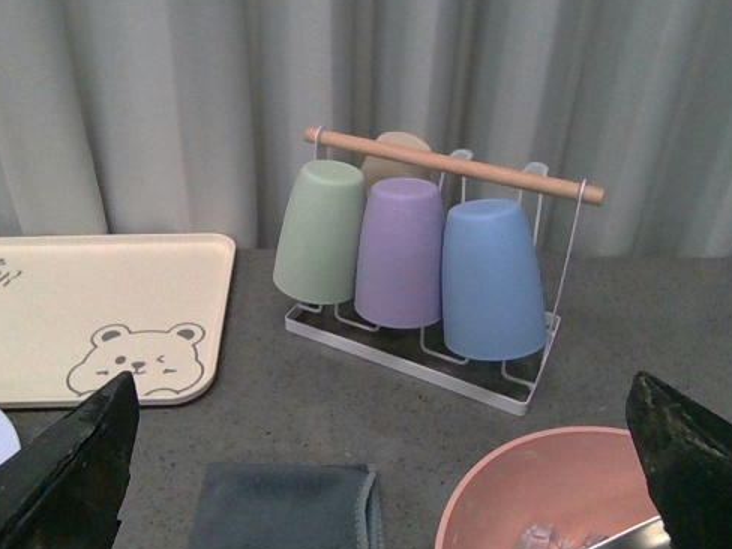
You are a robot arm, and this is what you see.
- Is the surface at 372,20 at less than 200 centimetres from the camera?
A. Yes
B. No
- A. Yes
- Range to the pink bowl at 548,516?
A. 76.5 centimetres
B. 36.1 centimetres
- B. 36.1 centimetres
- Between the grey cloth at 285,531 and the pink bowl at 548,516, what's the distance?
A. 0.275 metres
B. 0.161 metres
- B. 0.161 metres
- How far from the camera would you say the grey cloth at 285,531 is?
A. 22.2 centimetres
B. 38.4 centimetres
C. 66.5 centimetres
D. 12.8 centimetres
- B. 38.4 centimetres
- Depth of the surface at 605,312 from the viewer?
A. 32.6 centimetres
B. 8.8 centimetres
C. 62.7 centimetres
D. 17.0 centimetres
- C. 62.7 centimetres
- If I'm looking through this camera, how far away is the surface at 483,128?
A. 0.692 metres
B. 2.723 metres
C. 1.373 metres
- A. 0.692 metres
